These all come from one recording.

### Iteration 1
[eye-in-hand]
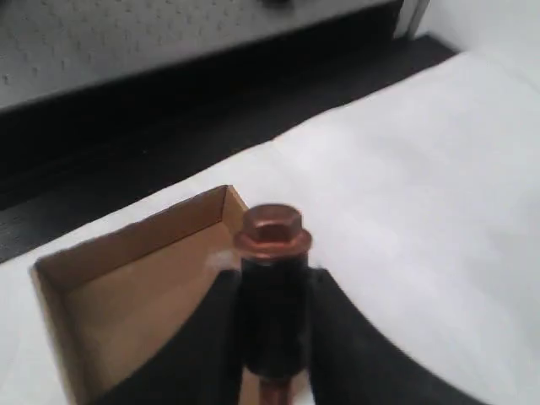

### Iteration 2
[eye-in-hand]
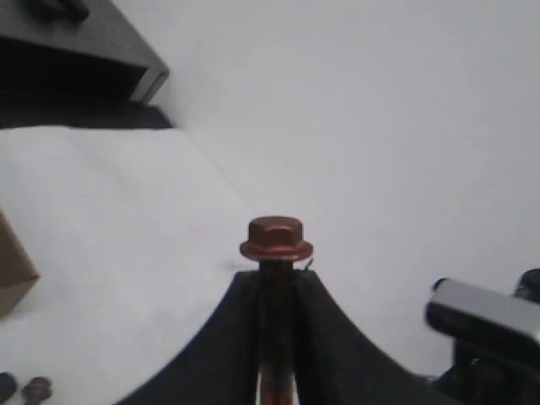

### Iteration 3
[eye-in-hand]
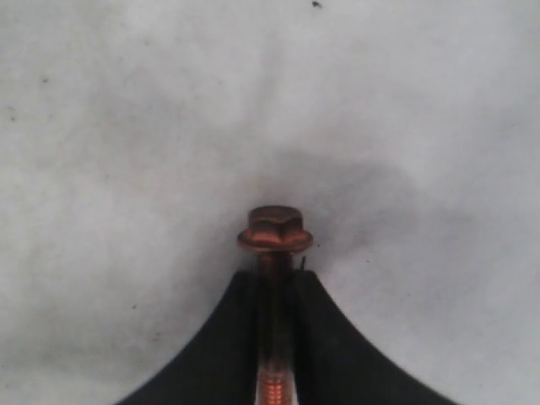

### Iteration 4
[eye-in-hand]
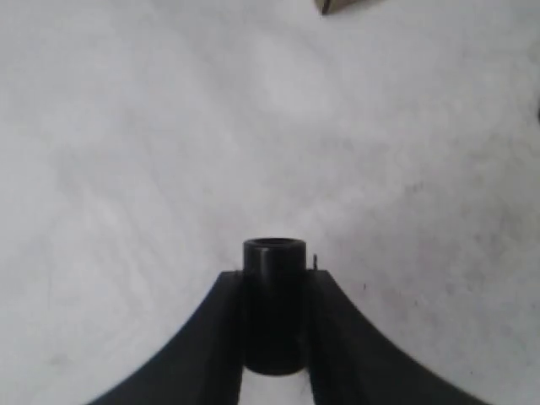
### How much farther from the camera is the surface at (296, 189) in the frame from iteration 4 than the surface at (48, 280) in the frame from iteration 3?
4.7in

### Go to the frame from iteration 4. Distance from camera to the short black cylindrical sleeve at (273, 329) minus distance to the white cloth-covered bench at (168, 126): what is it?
-4.8in

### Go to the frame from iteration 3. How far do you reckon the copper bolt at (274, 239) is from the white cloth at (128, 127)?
1.9in

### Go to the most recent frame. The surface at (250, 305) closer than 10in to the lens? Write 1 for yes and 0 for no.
1

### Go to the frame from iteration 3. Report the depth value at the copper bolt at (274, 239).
4.2in

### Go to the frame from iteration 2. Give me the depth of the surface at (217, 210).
27.3in

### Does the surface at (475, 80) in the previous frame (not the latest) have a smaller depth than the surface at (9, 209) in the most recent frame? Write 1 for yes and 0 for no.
1

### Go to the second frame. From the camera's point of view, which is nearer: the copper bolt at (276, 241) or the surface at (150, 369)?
the copper bolt at (276, 241)

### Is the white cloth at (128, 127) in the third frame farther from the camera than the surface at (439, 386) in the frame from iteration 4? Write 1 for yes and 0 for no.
1

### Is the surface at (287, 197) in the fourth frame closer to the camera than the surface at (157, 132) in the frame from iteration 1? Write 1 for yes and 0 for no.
1

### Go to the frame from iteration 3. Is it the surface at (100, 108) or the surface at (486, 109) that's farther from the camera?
the surface at (486, 109)

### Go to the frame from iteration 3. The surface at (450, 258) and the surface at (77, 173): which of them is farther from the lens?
the surface at (450, 258)

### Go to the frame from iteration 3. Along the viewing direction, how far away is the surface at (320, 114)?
4.9in

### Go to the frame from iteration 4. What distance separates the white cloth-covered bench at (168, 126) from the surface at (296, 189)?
3.1in

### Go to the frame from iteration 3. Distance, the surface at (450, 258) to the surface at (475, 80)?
2.4in

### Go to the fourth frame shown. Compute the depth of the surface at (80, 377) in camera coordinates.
8.4in

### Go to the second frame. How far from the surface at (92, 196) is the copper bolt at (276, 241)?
17.7in

